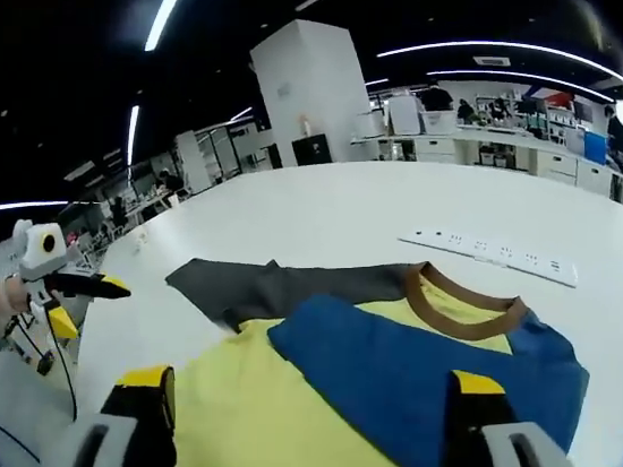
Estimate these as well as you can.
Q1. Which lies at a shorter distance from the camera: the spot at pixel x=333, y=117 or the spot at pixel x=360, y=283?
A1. spot at pixel x=360, y=283

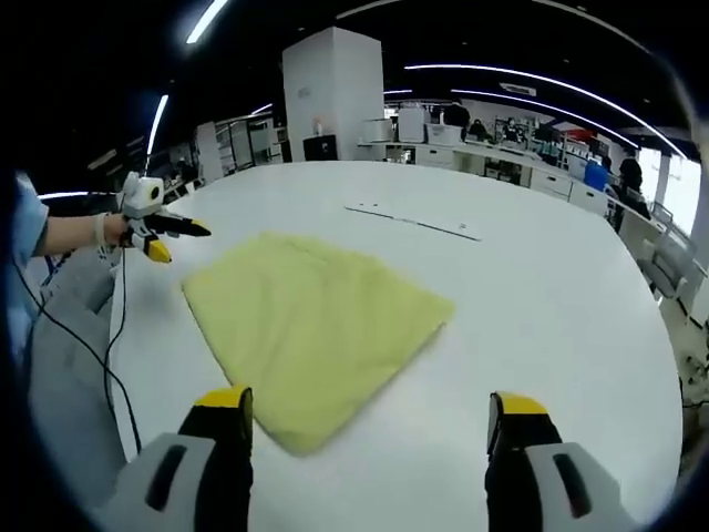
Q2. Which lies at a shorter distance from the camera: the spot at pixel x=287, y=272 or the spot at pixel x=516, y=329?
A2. spot at pixel x=516, y=329

